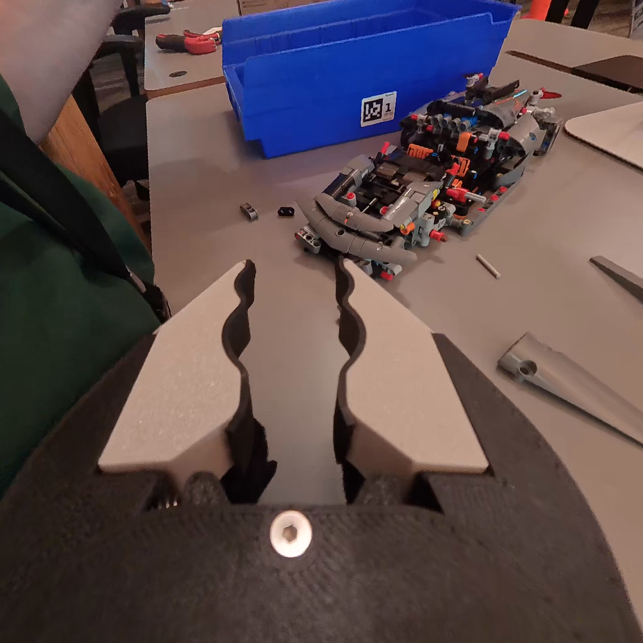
camera distance point <123, 30> minus point <307, 160>: 622 mm
viewer distance to point <563, 339>: 222 mm
sensor-to-point <398, 265> distance: 258 mm
